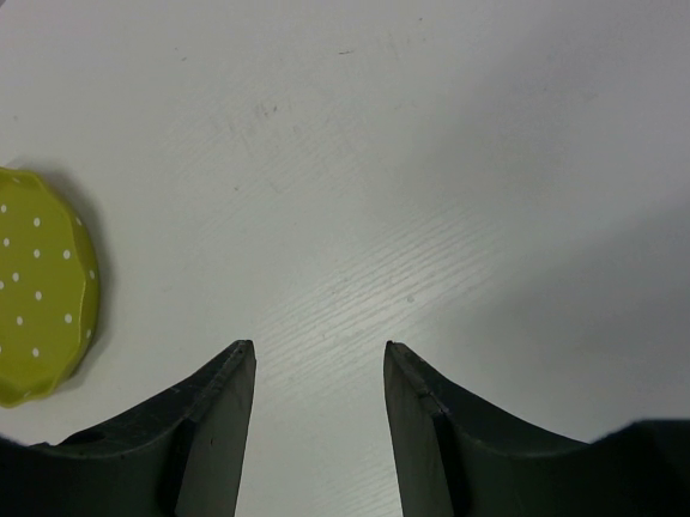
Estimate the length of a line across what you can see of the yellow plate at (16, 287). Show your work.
Actual size ≈ 18.7 cm
Edge pixels: (19, 170), (19, 403)
Apparent size = 403 - 170 = 233 px
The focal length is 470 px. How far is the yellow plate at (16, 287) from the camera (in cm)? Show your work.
Distance = focal length · actual size / apparent size = 470 · 18.7 / 233 = 37.7 cm
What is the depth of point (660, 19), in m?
0.220
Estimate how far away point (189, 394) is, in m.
0.097
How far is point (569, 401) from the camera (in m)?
0.240
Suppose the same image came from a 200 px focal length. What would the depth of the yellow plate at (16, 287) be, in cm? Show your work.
Distance = focal length · actual size / apparent size = 200 · 18.7 / 233 = 16.1 cm
